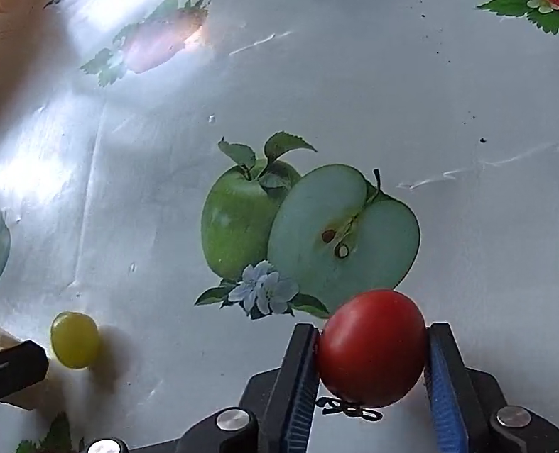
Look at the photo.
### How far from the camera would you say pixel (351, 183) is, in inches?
around 6.6 in

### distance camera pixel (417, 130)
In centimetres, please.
around 16.7 cm

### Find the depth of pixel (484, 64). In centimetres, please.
around 16.9 cm

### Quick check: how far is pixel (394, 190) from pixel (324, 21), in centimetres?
around 11.2 cm

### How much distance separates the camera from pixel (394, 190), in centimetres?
around 16.0 cm

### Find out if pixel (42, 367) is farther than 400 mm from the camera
no

